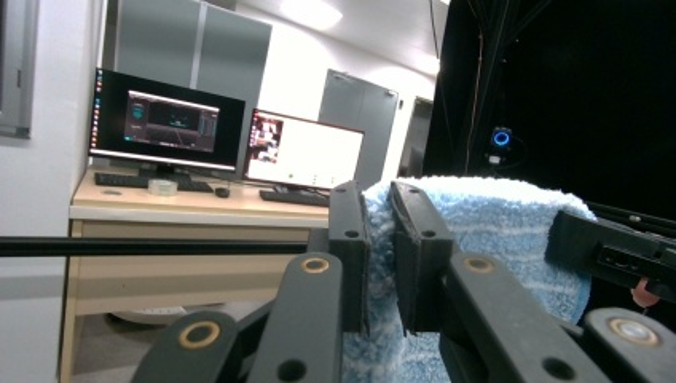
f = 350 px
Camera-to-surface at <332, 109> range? 4.41 m
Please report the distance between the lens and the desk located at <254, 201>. 1.54 m
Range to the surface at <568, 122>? 1.28 m
